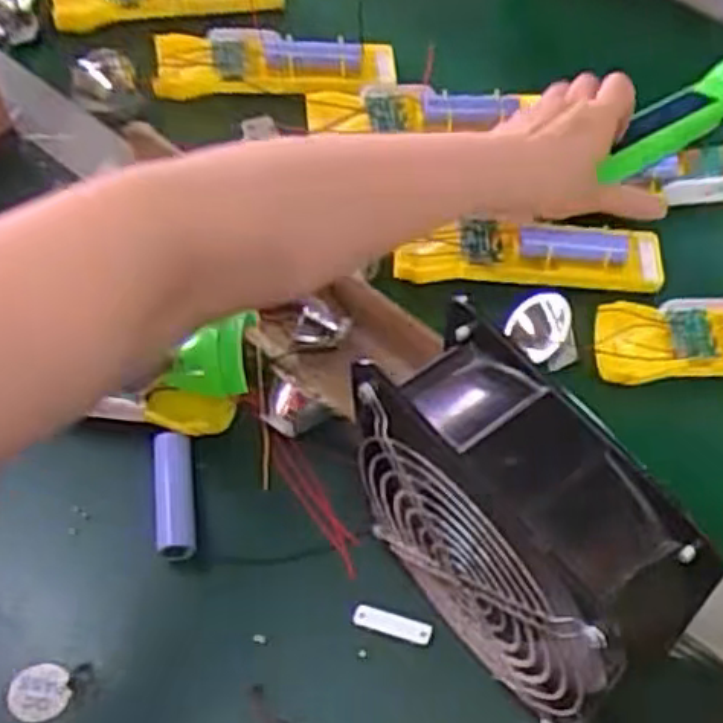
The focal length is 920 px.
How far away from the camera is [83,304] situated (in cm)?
35.1

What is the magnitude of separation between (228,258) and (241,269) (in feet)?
0.04

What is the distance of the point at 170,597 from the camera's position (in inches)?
17.96

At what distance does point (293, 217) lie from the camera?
40.1cm

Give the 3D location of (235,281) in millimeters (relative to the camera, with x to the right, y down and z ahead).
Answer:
(-50, -31, 389)

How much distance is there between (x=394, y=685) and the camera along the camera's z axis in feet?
1.37

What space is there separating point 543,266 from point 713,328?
0.11m

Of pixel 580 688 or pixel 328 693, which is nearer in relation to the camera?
pixel 580 688

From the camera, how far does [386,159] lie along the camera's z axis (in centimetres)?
44.9

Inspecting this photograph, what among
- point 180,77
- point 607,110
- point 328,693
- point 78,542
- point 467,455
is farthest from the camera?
point 180,77

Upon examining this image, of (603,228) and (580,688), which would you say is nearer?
(580,688)

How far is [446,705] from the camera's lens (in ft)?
1.34

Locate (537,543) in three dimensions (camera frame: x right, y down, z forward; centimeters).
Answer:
(5.8, 6.0, 29.4)

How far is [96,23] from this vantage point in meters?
0.72

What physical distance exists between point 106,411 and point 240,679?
0.513 feet

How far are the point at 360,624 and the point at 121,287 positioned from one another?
191mm

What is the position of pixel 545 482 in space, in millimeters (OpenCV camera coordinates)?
(63, 41, 305)

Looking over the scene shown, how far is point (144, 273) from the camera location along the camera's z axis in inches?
13.96

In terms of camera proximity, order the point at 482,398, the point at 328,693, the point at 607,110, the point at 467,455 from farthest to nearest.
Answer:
the point at 607,110, the point at 328,693, the point at 482,398, the point at 467,455

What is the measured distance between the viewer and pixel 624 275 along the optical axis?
553mm

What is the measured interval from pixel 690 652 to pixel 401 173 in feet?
0.89

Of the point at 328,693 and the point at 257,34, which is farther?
the point at 257,34
